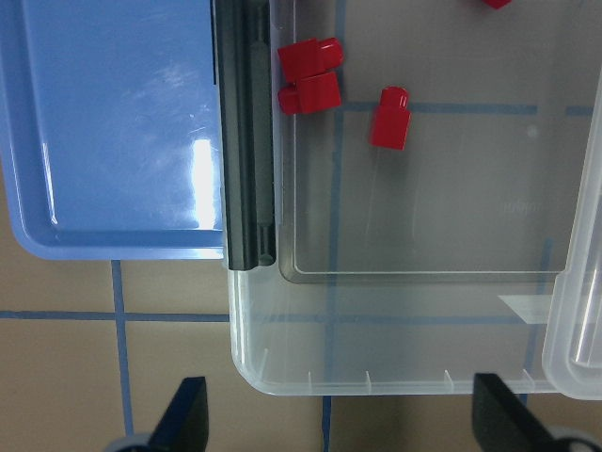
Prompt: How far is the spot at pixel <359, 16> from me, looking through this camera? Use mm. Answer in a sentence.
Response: Along the camera's viewing axis, the spot at pixel <359, 16> is 423 mm out.

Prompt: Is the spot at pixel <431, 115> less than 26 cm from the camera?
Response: nope

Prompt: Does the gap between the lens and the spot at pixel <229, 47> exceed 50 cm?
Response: nope

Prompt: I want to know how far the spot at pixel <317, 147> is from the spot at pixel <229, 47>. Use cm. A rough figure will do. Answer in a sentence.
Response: A string stretched from the spot at pixel <317, 147> to the spot at pixel <229, 47> would measure 20 cm.

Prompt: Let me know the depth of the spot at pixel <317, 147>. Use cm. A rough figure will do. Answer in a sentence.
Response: From where the picture was taken, the spot at pixel <317, 147> is about 45 cm away.

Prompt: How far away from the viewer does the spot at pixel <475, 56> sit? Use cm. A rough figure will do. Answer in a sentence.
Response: Along the camera's viewing axis, the spot at pixel <475, 56> is 43 cm out.

